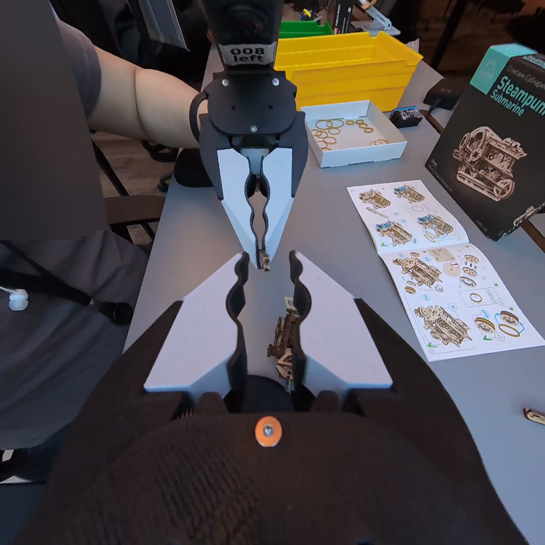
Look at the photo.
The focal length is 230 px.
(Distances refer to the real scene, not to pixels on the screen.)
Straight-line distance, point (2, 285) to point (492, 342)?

approx. 20.1 inches

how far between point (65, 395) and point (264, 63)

approx. 16.1 inches

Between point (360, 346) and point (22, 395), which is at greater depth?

point (22, 395)

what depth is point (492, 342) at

approx. 10.5 inches

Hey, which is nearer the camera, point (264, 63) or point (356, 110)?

point (264, 63)

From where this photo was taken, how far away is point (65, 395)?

approx. 11.0 inches

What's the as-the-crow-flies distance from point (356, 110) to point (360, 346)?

approx. 25.4 inches

